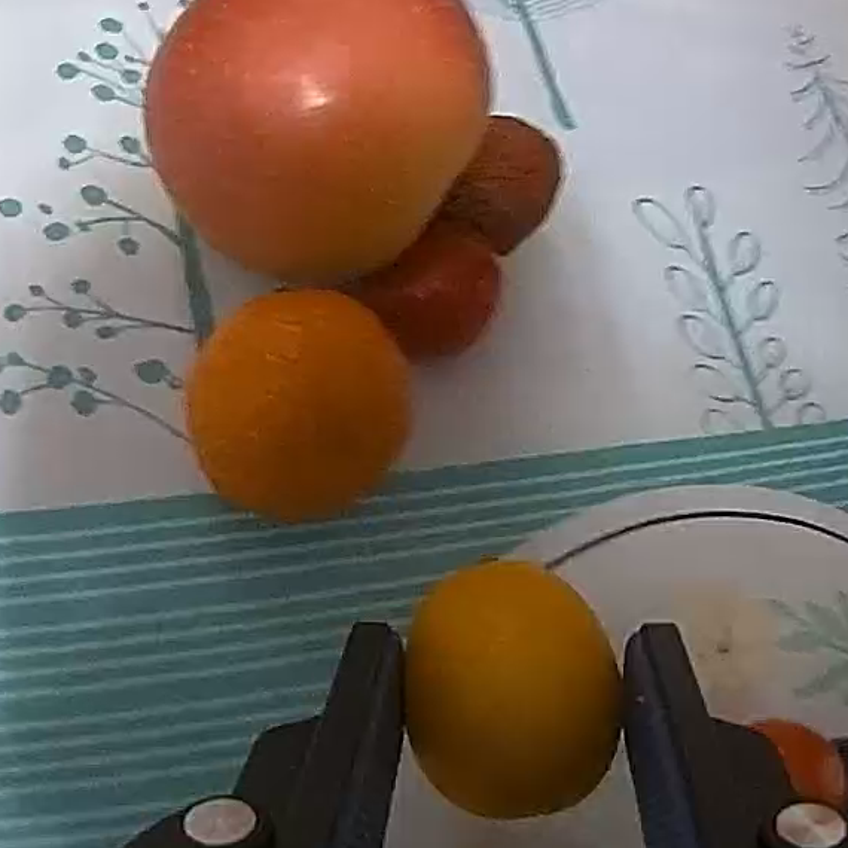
Scanning the photo from right to left, which object comes up first: the orange located at (301,390) or the brownish fruit located at (508,189)? -> The brownish fruit
Wedging a spacer between the brownish fruit located at (508,189) and the orange located at (301,390), should it be placed just left or right of the orange located at (301,390) in the image? -> Right
